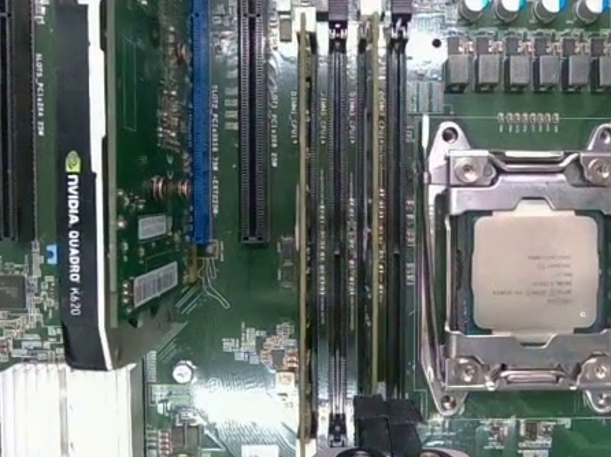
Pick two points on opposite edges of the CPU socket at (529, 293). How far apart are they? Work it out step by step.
True span ≈ 8.2 cm
Edge pixels: (528, 153), (531, 389)
Apparent span = sqrt((531 - 528)^2 + (389 - 153)^2) = 236 px
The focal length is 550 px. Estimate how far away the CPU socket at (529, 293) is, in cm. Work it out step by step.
Depth = focal length * true span / apparent span = 550 * 8.2 / 236 = 19.1 cm
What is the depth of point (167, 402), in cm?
19.0
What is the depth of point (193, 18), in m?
0.177
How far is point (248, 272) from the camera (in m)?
0.189
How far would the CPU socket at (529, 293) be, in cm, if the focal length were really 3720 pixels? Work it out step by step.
Depth = focal length * true span / apparent span = 3720 * 8.2 / 236 = 129.3 cm
